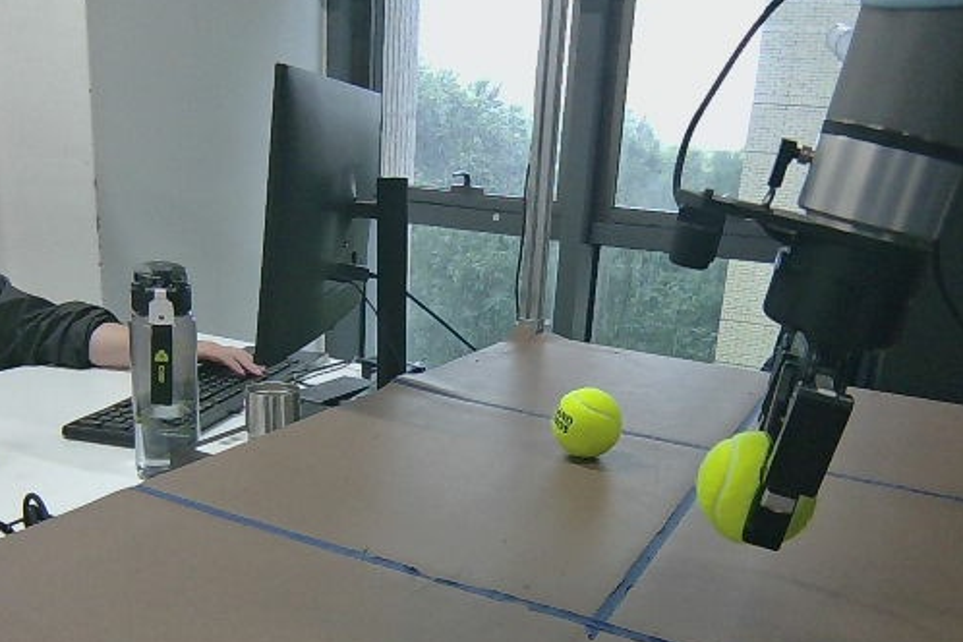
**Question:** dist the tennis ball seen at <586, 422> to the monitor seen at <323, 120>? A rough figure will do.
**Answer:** 20 in

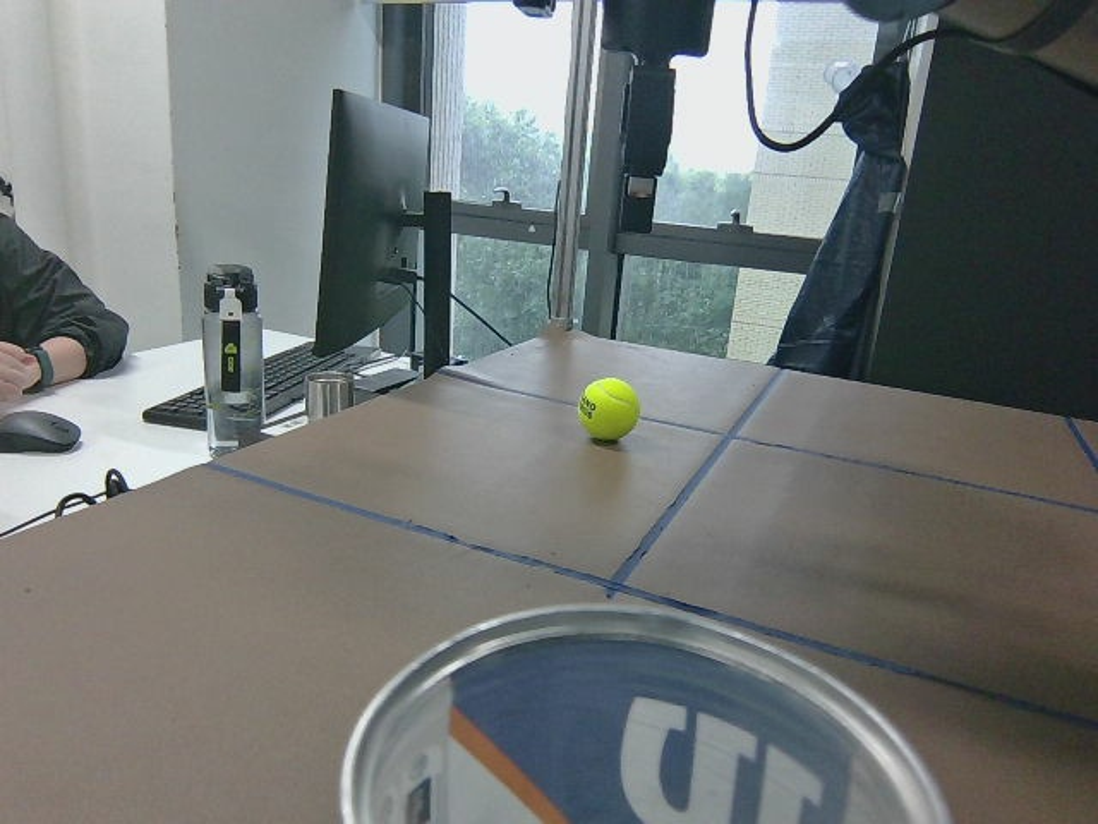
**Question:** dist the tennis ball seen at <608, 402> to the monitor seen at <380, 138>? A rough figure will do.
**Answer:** 20 in

